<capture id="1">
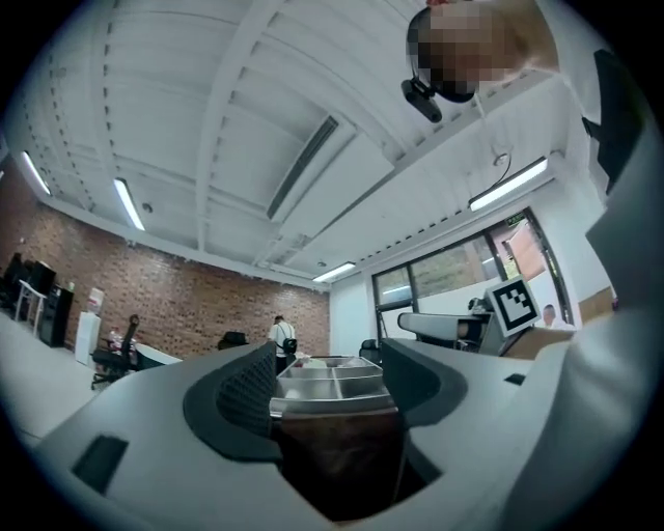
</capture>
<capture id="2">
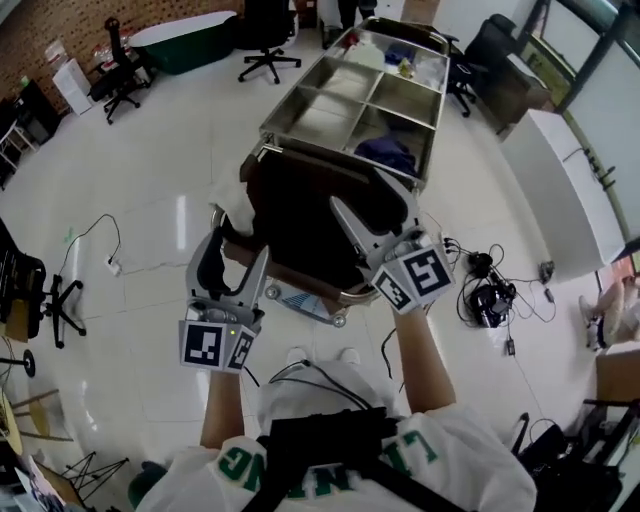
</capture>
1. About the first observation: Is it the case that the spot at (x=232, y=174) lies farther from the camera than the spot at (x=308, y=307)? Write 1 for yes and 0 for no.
0
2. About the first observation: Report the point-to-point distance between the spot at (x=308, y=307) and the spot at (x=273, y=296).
roughly 1.05 m
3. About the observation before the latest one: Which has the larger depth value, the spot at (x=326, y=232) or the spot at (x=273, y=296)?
The spot at (x=273, y=296) is the more distant one.
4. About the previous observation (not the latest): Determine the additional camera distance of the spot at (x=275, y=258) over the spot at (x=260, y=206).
1.40 m, approximately.
